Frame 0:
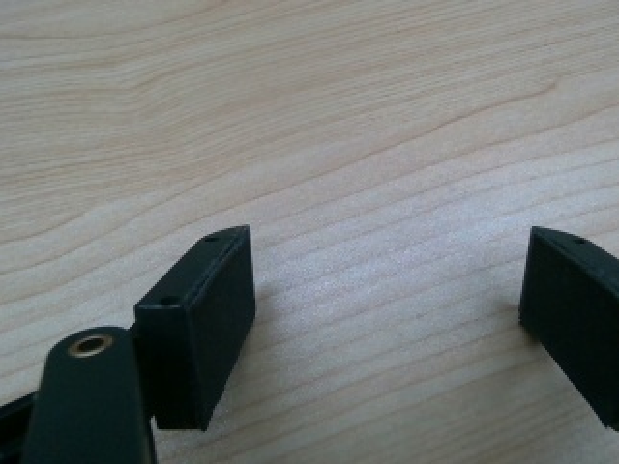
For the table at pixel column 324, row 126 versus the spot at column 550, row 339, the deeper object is the table at pixel column 324, row 126.
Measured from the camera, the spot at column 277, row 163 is 13.1cm away.
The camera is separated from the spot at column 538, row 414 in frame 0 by 9.0cm.
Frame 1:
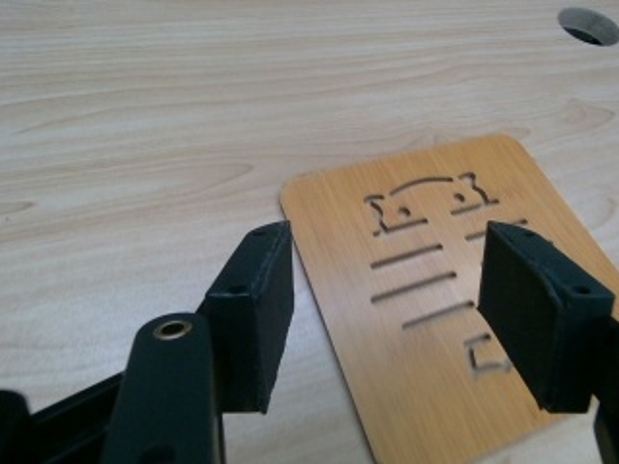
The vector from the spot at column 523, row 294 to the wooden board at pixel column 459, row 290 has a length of 10.7cm.
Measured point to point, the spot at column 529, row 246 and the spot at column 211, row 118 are 18.8cm apart.
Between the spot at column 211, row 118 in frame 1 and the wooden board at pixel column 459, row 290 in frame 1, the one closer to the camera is the wooden board at pixel column 459, row 290 in frame 1.
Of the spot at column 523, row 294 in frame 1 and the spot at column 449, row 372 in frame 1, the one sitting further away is the spot at column 449, row 372 in frame 1.
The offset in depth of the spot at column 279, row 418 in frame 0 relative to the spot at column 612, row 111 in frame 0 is -3.6cm.
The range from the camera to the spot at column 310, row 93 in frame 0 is 14.4cm.
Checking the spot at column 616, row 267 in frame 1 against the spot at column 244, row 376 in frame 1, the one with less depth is the spot at column 244, row 376 in frame 1.
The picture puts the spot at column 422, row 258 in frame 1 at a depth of 19.0cm.
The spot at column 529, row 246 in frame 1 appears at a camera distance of 8.3cm.
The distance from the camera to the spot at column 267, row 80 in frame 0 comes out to 14.9cm.
